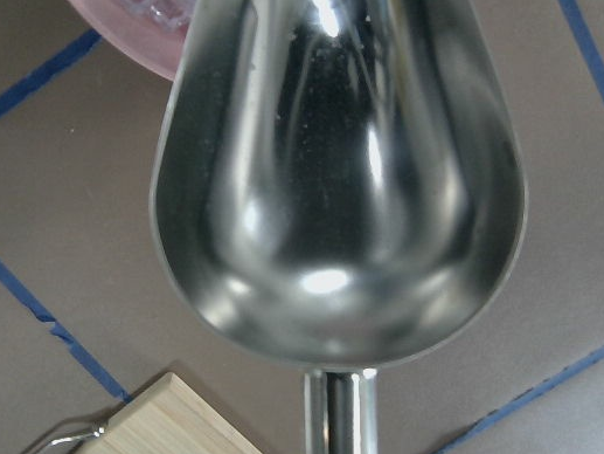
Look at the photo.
[INFO] the point at (8, 408) distance to camera: 38.2 cm
[INFO] nearest to cam (the point at (206, 448)|the point at (335, 139)): the point at (335, 139)
[INFO] the point at (598, 350) depth from viewpoint: 42.9 cm
[INFO] Euclidean distance the point at (529, 399) to the point at (57, 100): 41.0 cm
[INFO] the point at (589, 301) distance to camera: 41.4 cm
[INFO] depth of the point at (529, 399): 43.5 cm
